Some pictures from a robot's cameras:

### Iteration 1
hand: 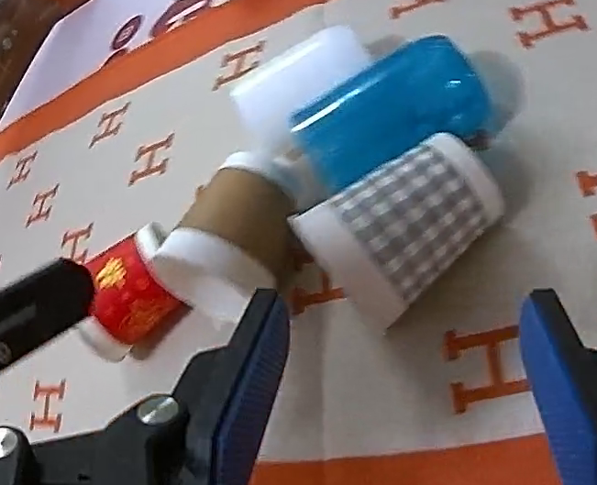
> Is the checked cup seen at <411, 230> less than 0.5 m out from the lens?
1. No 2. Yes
2

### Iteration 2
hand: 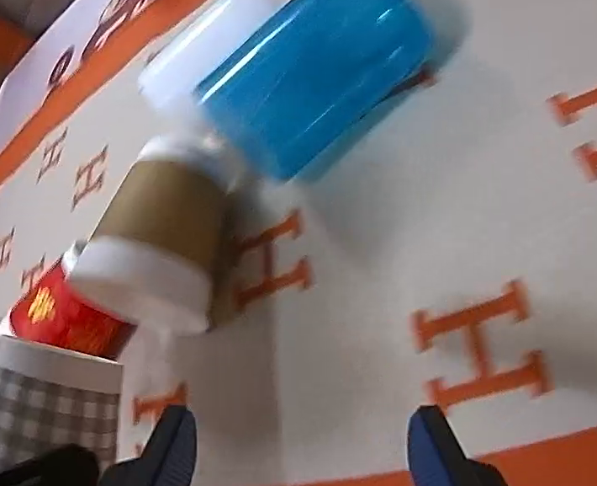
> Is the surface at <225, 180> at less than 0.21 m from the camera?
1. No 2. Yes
1
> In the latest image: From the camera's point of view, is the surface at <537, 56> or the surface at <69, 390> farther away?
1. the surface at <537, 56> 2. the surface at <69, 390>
1
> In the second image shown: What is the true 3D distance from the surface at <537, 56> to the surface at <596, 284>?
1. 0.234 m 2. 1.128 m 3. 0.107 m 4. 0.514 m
3
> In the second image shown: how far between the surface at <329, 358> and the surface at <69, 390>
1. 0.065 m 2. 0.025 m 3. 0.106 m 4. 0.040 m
3
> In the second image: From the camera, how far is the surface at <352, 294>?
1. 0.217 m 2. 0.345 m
1
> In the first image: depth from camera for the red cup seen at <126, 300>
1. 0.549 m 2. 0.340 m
2
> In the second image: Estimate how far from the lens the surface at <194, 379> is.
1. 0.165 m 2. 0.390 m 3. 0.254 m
3
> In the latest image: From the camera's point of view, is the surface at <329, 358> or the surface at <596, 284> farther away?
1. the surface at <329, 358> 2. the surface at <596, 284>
1
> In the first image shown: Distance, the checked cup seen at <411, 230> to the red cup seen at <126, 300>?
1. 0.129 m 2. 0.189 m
2
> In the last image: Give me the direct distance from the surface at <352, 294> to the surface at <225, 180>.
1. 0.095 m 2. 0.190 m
1
